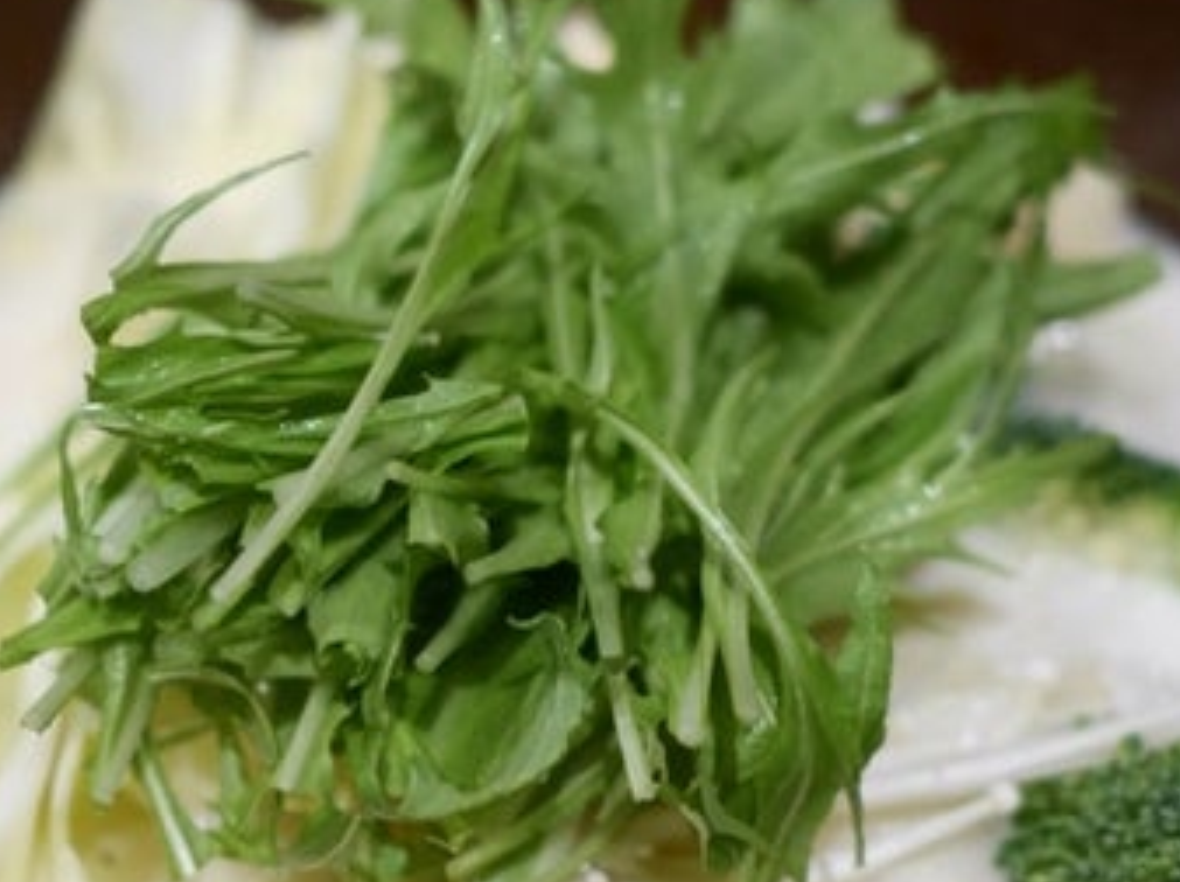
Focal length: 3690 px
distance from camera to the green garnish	40.8 cm
